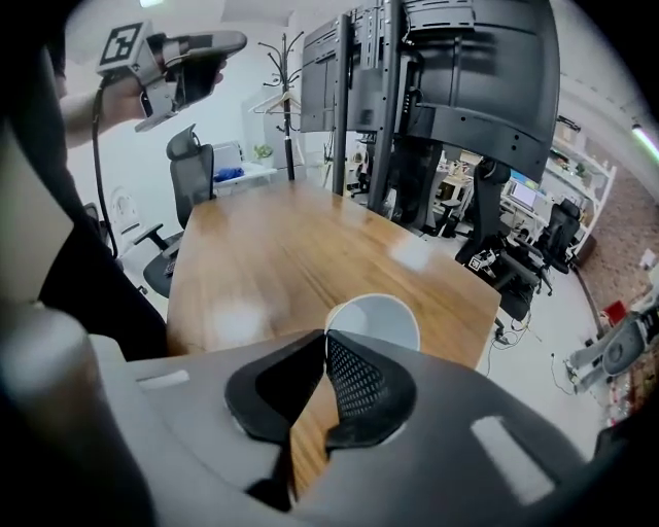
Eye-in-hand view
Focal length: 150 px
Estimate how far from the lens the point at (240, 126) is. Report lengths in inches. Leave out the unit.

49.3

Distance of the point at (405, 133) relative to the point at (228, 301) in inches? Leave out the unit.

24.5

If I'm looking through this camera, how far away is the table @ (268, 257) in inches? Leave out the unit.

11.7

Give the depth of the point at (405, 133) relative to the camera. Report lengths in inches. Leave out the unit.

14.8

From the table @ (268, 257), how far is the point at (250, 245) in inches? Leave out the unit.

2.7

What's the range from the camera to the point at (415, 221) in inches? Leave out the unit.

33.6

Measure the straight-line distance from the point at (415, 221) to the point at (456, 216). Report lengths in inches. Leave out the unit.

47.0

